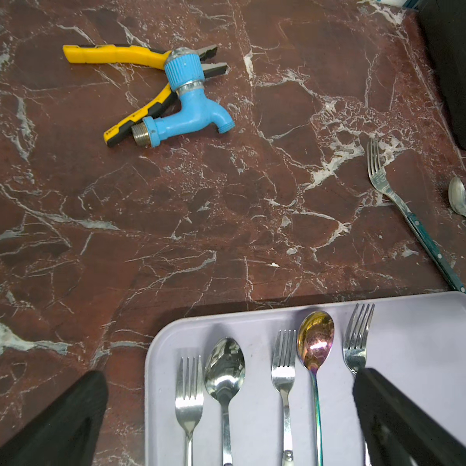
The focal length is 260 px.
Query: How far does the camera sit from the ornate silver fork at pixel x=283, y=355?
Result: 25.2 centimetres.
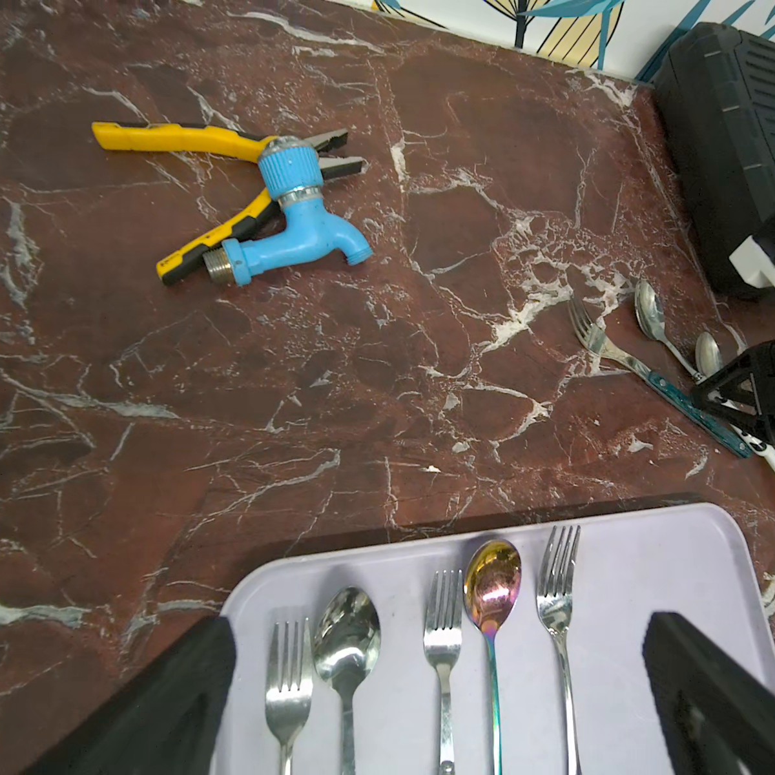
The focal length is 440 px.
Query: How far does the camera sit from the fork at pixel x=592, y=337?
Result: 37.6 centimetres.
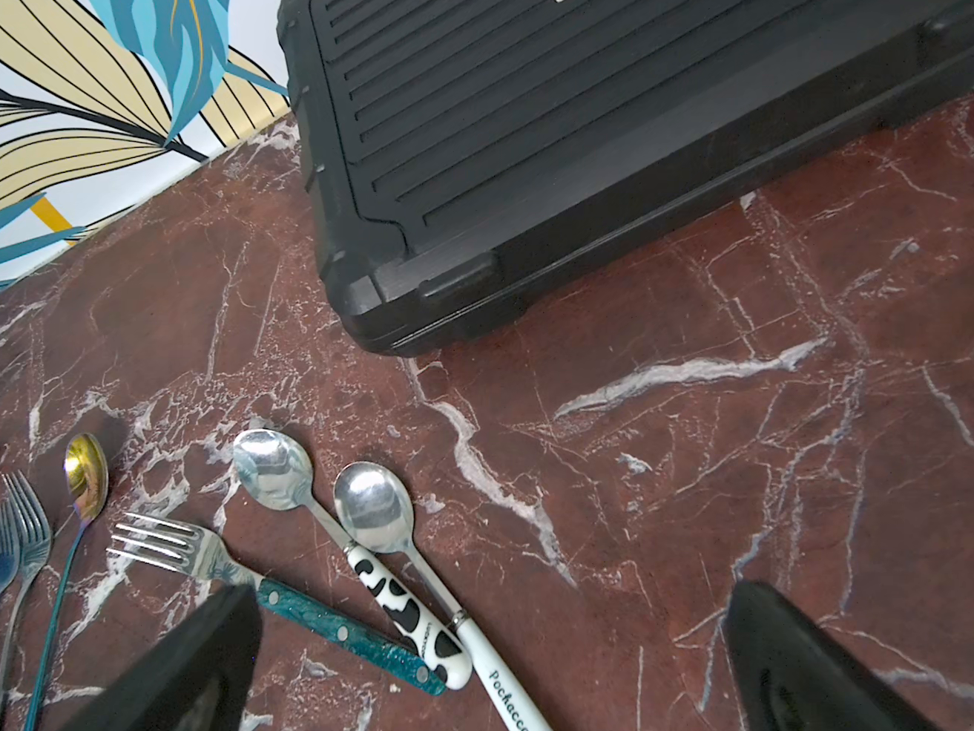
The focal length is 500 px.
Query: How far does the camera sit from the black case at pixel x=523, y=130?
Result: 23.7 centimetres.
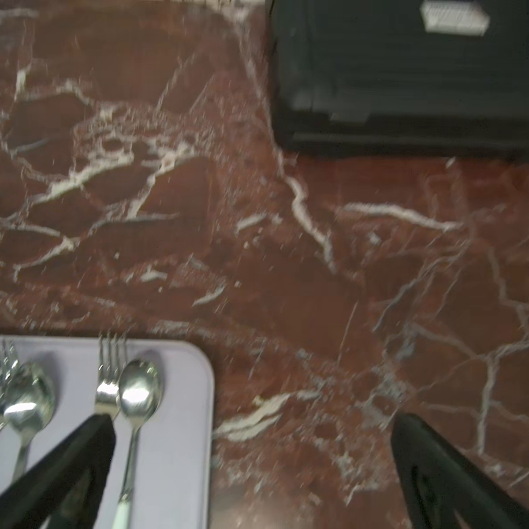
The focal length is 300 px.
Query: How far does the camera sit from the white label?
Result: 32.8 centimetres.
